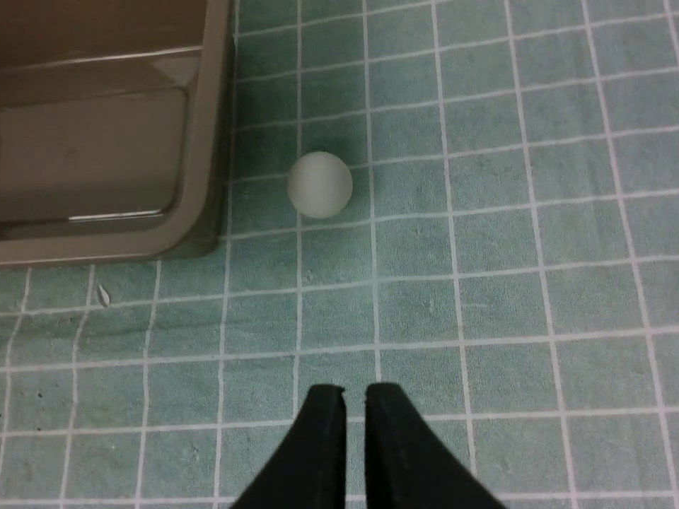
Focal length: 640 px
the plain ball at pixel (320, 184) distance from lens = 382 mm
further back: the point at (259, 114) or the point at (289, 387) = The point at (259, 114)
direct distance the plain ball at pixel (320, 184)–the point at (289, 387) = 121 mm
the point at (346, 278) z-depth = 393 mm
the point at (663, 382)-to-point at (83, 188) depth gap = 123 mm
range to the point at (380, 69) = 441 mm
